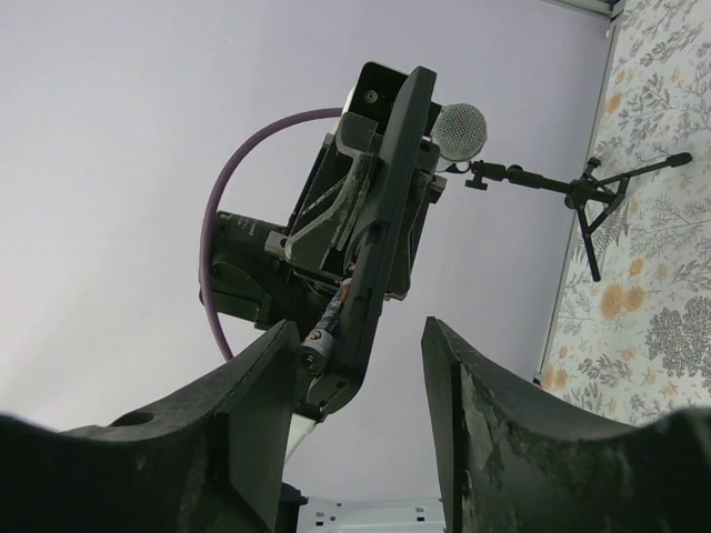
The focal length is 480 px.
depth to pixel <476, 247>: 81cm
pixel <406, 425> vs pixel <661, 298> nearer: Pixel <661, 298>
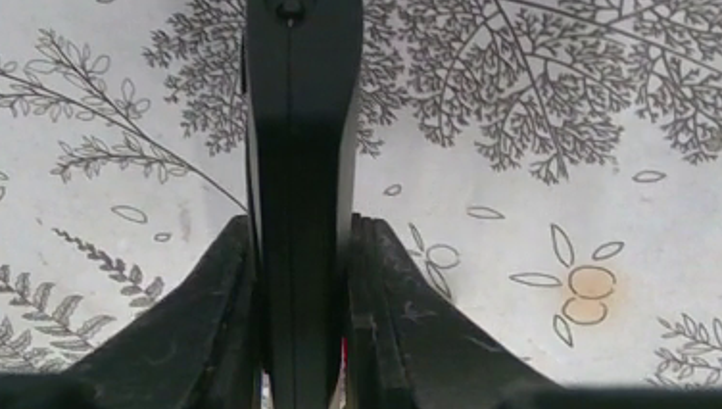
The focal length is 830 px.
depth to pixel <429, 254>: 18cm
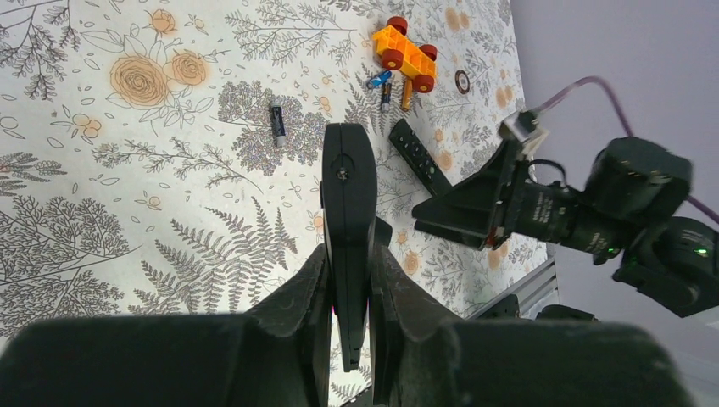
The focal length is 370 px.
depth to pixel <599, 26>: 68cm
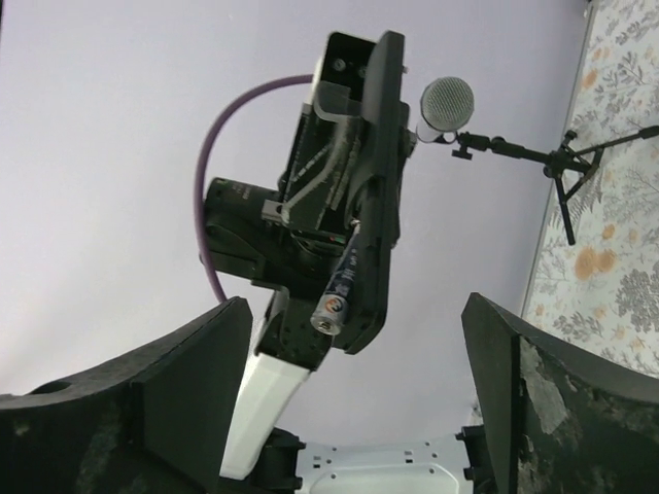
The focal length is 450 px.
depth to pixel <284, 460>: 50cm
